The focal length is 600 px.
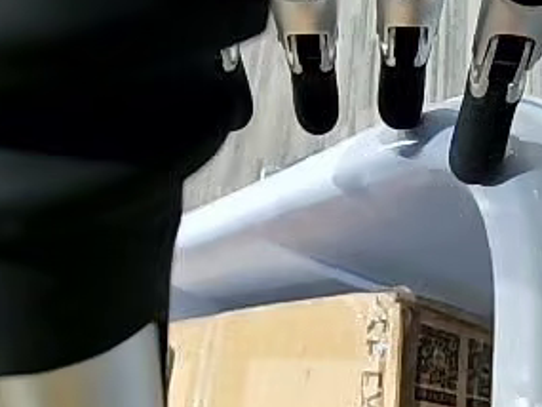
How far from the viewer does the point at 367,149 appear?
17.1 cm

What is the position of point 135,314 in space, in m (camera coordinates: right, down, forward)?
(-0.014, 0.012, 0.065)

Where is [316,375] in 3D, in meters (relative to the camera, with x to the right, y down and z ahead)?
(0.017, 0.064, 0.221)

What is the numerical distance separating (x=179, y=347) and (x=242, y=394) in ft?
0.262

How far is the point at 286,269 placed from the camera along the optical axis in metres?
0.258

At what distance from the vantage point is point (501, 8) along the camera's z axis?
10.5 centimetres

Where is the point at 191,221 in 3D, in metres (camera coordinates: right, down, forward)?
(-0.035, 0.008, 0.281)

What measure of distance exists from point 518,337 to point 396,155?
0.225ft

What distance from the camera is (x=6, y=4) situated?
0.159 ft

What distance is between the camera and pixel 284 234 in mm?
227

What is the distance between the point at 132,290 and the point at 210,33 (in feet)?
0.086

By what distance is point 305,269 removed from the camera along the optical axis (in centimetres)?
25.0

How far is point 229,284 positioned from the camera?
12.11 inches

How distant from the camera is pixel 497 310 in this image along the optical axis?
0.364 feet

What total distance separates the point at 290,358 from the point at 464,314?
0.237 feet

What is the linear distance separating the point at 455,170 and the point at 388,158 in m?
0.034

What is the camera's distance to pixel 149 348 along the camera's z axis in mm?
68
